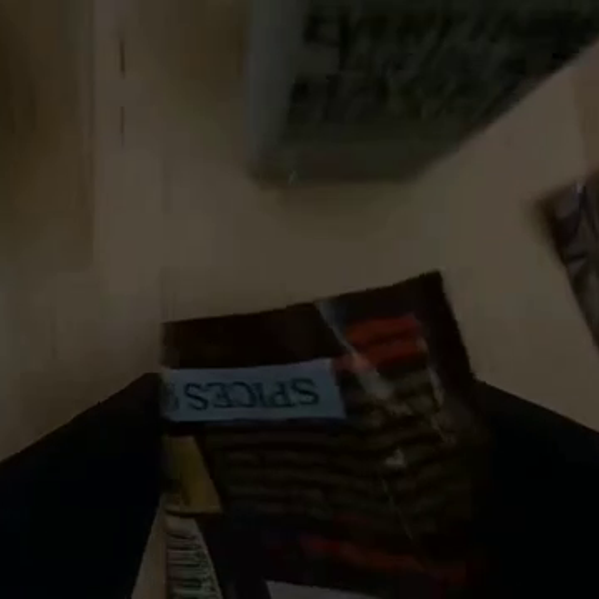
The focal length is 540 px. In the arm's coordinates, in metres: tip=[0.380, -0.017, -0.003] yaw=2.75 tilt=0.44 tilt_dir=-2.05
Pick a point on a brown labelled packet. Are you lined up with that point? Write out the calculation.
Brown labelled packet: at (328, 440)
Spot straight below the gripper: (315, 394)
Gap right in the image ≈ -0.001 m
Gap up in the image ≈ -0.006 m
Image right, in the arm's axes = (cos(yaw), sin(yaw)) = (cos(2.75), sin(2.75)) = (-0.924, 0.382)
Image up, in the arm's axes = (-sin(yaw), cos(yaw)) = (-0.382, -0.924)
Move = gap right × image right + gap up × image up = -0.001 × (-0.924, 0.382) + (-0.006) × (-0.382, -0.924) = (0.003, 0.005) m
Goal = tip + move = (0.380, -0.017) + (0.003, 0.005) = (0.383, -0.012) m
Length of the move = √(0.003² + 0.005²) = 0.006 m
Lined up (within 0.02 m)? 0.006 < 0.02, so yes
